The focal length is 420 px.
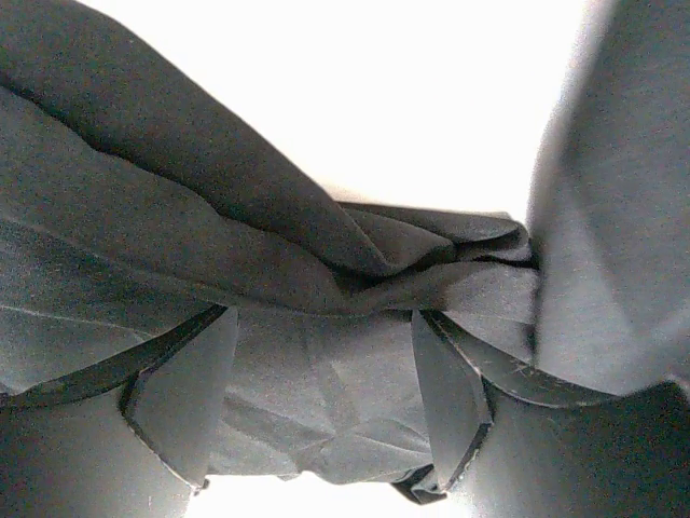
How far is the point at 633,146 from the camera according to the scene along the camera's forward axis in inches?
3.66

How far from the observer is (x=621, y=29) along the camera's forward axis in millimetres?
77

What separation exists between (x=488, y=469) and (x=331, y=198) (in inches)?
2.63

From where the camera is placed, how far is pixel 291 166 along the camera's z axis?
0.327 feet

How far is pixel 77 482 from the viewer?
0.065 metres

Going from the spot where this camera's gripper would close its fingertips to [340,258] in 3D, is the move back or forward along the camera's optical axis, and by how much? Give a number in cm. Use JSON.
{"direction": "back", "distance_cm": 3.2}

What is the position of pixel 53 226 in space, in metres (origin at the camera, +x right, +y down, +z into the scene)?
(-0.066, -0.009, 0.098)

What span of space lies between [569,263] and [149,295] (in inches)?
4.86

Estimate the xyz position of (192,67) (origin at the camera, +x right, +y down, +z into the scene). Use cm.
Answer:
(-2.8, -3.8, 8.3)

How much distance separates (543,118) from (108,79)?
0.093 meters

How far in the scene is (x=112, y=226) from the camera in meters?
0.101

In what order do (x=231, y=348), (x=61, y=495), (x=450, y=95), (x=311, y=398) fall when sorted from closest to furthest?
(x=61, y=495) → (x=450, y=95) → (x=231, y=348) → (x=311, y=398)

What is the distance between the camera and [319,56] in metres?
0.080

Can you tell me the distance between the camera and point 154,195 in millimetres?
100

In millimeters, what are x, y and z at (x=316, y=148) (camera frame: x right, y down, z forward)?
(-5, -26, 97)

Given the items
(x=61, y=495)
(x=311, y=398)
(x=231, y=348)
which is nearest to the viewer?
(x=61, y=495)

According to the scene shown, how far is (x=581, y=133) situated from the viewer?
9.3 centimetres

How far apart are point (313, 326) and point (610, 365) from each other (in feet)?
0.358

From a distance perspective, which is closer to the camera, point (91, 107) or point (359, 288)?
point (91, 107)

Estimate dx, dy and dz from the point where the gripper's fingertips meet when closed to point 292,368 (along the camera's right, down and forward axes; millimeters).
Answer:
(-11, 23, 11)

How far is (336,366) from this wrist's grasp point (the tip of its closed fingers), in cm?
2.5

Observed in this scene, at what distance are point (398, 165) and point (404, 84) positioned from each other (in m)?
0.020

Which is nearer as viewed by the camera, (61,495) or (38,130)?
(61,495)

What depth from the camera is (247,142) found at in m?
0.095

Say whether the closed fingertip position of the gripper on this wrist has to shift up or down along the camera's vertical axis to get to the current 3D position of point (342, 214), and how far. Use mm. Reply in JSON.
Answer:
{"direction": "up", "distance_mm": 29}

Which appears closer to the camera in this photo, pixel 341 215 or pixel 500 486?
pixel 500 486
